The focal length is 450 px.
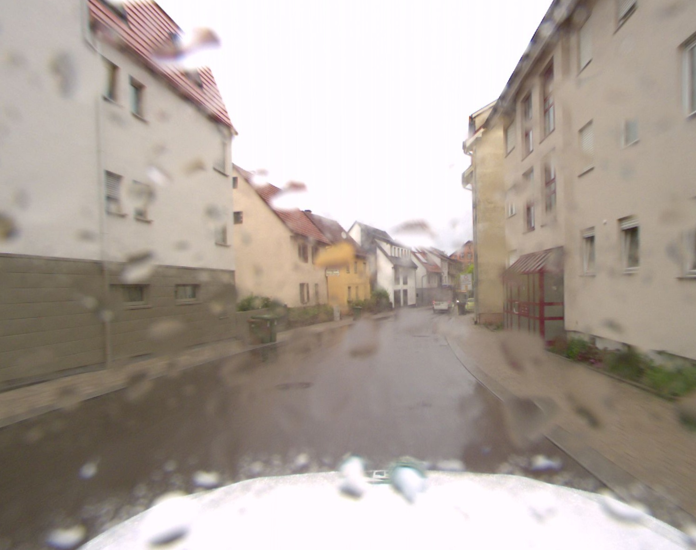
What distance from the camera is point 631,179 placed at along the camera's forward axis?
9493mm

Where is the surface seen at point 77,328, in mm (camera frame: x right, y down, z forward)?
(-6185, 1235, 10873)

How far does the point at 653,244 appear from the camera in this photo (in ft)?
28.5

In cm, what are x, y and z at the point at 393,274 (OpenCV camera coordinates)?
(587, -3, 5663)

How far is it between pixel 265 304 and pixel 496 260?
13.7 meters

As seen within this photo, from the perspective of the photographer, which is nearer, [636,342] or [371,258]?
[636,342]

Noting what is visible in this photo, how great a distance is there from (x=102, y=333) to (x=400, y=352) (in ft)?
25.6

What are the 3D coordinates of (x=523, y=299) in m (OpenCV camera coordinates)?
(5.82, 0.79, 14.57)

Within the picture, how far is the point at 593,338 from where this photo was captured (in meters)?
10.6

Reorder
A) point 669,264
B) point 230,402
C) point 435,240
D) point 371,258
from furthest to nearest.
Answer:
point 371,258
point 435,240
point 669,264
point 230,402

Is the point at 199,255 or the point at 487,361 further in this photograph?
the point at 199,255

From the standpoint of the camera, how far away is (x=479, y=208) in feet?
84.6

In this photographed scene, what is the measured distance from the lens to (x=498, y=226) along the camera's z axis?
83.7 ft

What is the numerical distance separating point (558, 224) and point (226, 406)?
35.6 feet

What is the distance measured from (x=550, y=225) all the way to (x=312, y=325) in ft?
55.9

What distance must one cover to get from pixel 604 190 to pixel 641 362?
5.05 metres

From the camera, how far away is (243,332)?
66.3ft

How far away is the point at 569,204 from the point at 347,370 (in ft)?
26.5

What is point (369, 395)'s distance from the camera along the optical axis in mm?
7269

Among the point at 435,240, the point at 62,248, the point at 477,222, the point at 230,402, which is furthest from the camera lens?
the point at 435,240

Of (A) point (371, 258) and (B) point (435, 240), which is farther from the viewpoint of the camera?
(A) point (371, 258)

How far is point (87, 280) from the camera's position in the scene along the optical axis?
11.3 metres

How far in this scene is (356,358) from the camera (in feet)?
38.9
